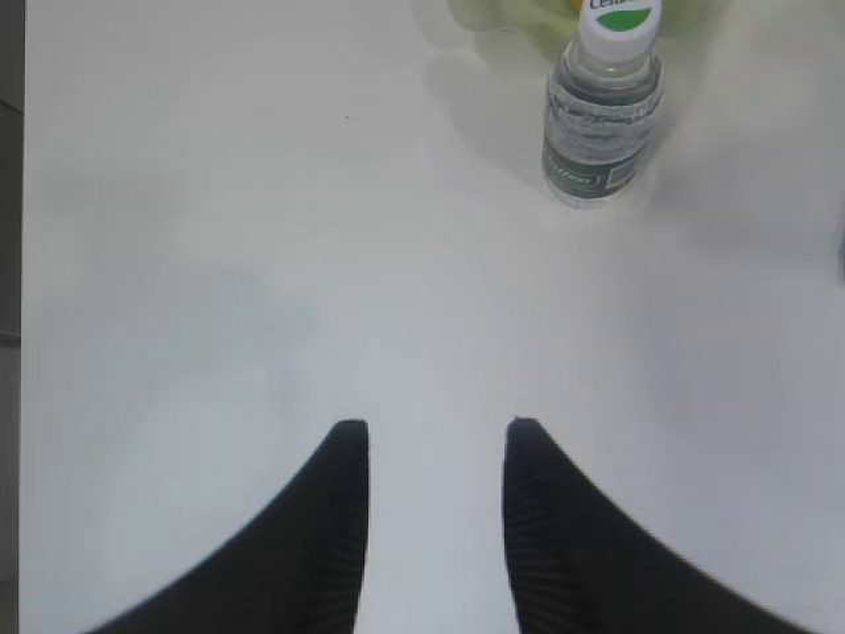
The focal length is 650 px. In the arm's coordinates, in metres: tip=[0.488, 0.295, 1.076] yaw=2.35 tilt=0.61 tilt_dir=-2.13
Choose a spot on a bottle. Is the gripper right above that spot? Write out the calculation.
Bottle: at (605, 79)
Where the gripper would land: (504, 451)
Error right in the image ≈ 0.054 m
Error up in the image ≈ 0.163 m
Image right, in the arm's axes = (cos(yaw), sin(yaw)) = (cos(2.35), sin(2.35)) = (-0.703, 0.711)
Image up, in the arm's axes = (-sin(yaw), cos(yaw)) = (-0.711, -0.703)
Move = error right × image right + error up × image up = 0.054 × (-0.703, 0.711) + 0.163 × (-0.711, -0.703) = (-0.154, -0.076) m
Goal = tip + move = (0.488, 0.295) + (-0.154, -0.076) = (0.334, 0.219) m
Length of the move = √((-0.154)² + (-0.076)²) = 0.172 m
Lined up (within 0.02 m)? 0.172 ≥ 0.02, so no
